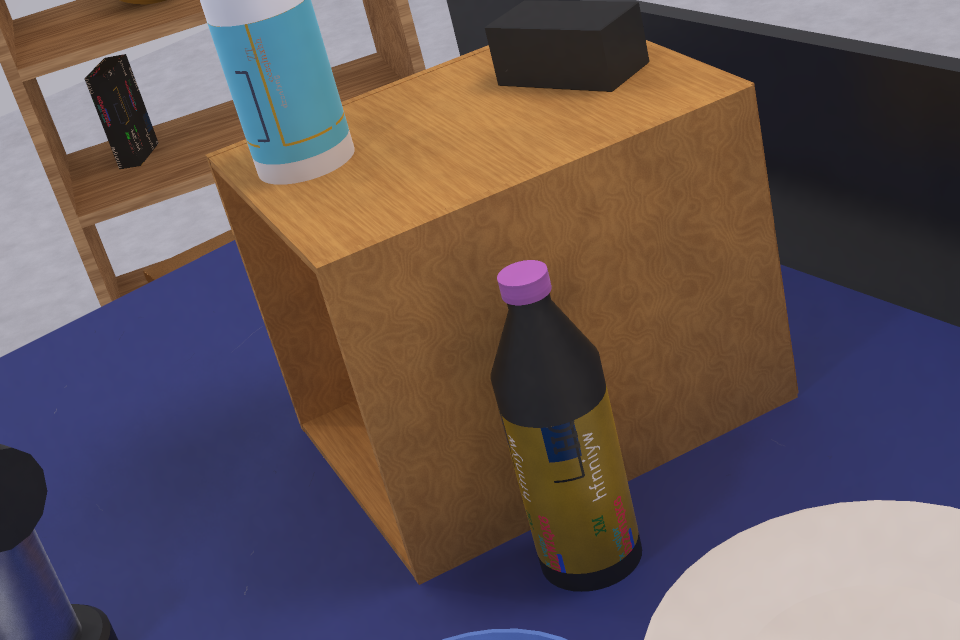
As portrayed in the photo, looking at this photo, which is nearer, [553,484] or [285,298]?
[553,484]

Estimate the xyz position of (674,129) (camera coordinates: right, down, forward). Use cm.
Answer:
(12.3, -12.1, 92.4)

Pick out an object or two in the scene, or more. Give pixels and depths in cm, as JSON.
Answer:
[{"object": "bottle", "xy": [562, 438], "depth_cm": 86.9}]

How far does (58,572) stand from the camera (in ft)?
3.541

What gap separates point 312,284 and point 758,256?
345mm

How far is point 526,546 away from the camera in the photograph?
981mm

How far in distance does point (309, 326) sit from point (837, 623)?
0.478 m

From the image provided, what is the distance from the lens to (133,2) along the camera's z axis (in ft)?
7.015

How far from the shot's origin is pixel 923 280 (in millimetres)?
1200

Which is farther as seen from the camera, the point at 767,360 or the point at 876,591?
the point at 767,360

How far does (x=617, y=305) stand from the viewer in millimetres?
956

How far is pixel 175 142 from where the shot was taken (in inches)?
90.91

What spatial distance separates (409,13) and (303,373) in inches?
43.98

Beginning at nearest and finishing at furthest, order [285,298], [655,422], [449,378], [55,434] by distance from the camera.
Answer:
[449,378] < [655,422] < [285,298] < [55,434]

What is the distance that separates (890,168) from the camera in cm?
117.1

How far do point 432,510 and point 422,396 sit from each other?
0.085 metres

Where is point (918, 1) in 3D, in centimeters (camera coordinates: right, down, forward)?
(121.7, -88.4, 404.3)

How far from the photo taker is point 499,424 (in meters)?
0.951
